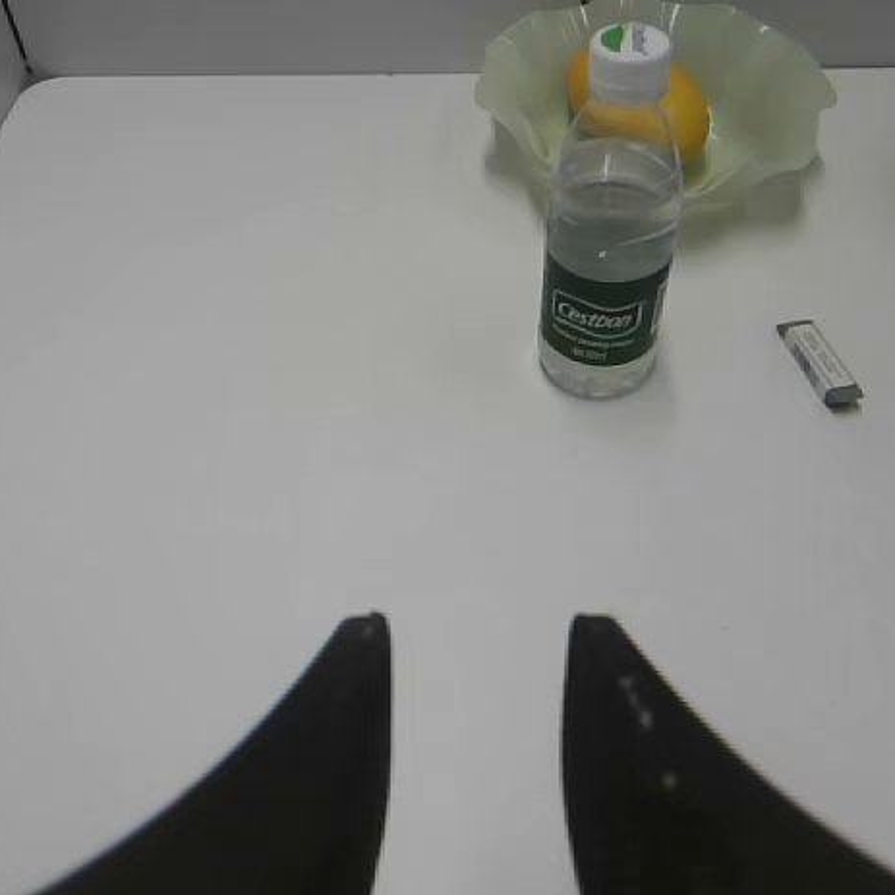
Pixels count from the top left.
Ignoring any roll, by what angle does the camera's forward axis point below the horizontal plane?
50°
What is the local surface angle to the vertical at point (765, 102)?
28°
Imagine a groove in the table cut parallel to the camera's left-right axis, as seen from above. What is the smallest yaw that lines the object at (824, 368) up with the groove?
75°
